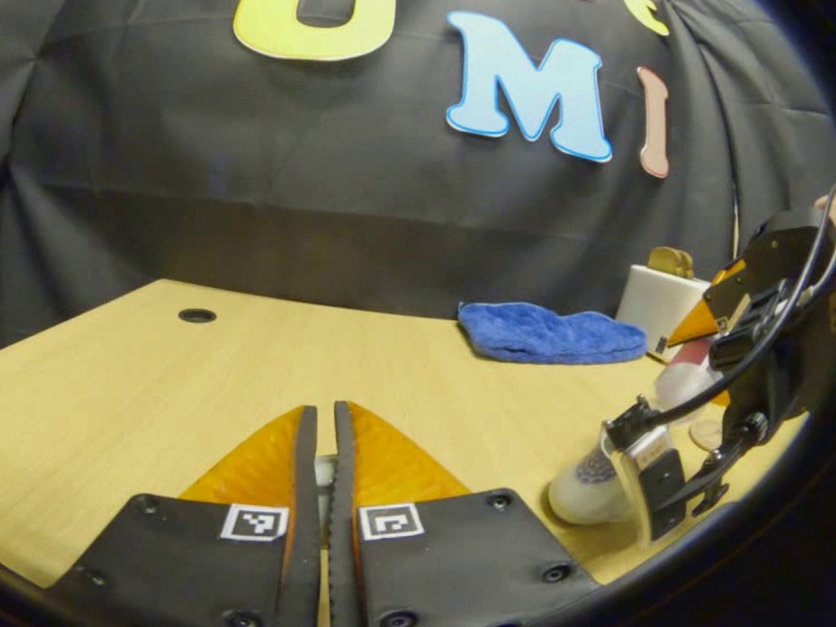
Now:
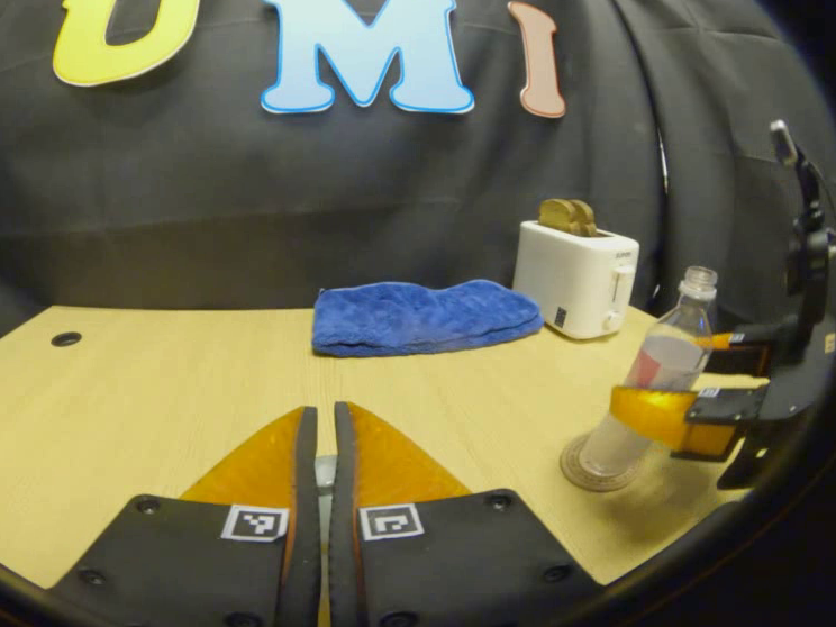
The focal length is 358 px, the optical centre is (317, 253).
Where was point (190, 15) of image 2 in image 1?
[388, 17]
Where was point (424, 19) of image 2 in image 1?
[578, 72]
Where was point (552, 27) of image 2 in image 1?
[665, 94]
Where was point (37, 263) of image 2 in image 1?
[161, 228]
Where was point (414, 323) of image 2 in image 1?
[555, 338]
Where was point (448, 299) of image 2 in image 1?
[573, 323]
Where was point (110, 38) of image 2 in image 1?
[302, 18]
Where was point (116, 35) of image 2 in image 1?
[307, 16]
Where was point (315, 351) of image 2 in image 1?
[478, 354]
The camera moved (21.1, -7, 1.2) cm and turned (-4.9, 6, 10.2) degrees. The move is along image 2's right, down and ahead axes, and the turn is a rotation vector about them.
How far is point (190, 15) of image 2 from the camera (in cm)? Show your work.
In image 1: (388, 17)
Lens distortion: too large to triangulate
Depth ≈ 48.3 cm
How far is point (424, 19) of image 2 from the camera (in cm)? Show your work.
In image 1: (578, 72)
Lens distortion: too large to triangulate
Depth ≈ 52.0 cm
